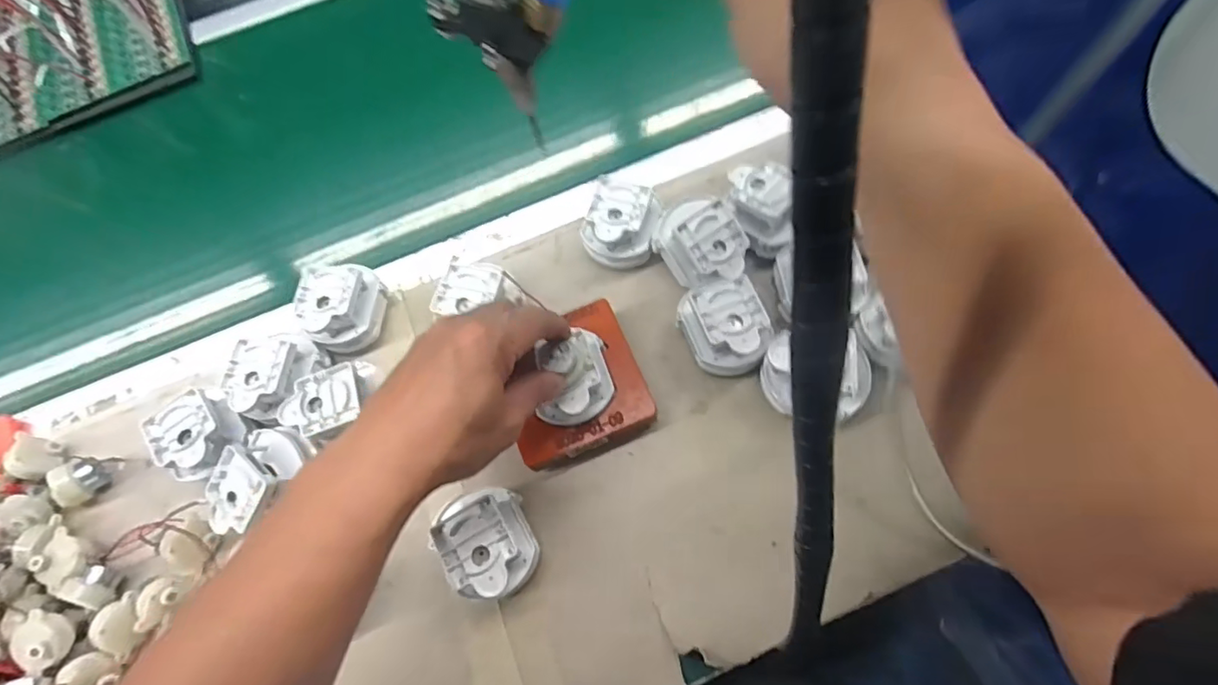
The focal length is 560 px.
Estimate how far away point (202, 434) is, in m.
0.392
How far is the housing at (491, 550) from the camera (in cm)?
36.8
